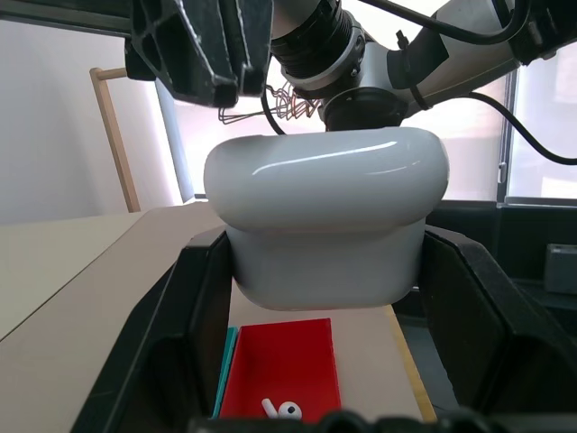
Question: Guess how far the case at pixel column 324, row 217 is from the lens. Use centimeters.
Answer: 7.5 centimeters

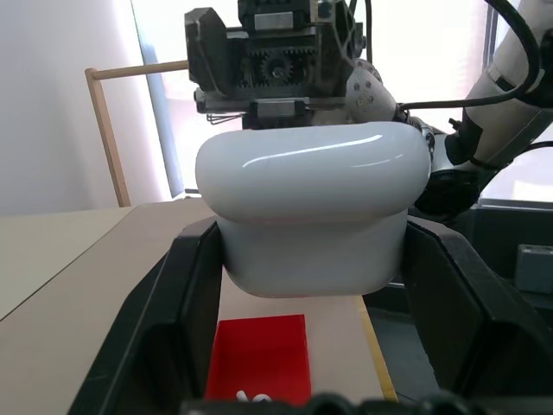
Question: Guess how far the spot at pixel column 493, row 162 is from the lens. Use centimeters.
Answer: 31.3 centimeters

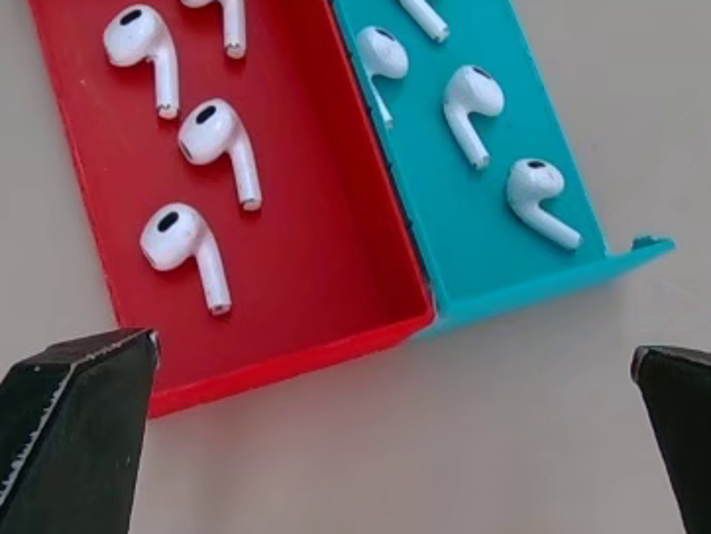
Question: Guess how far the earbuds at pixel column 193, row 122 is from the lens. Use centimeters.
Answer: 21.5 centimeters

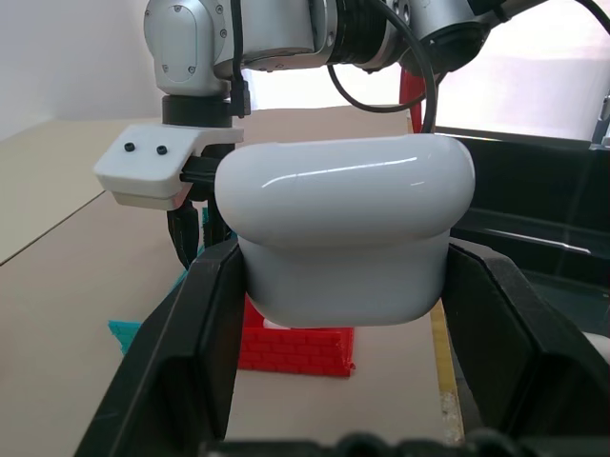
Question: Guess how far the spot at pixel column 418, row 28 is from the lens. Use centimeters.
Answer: 27.2 centimeters

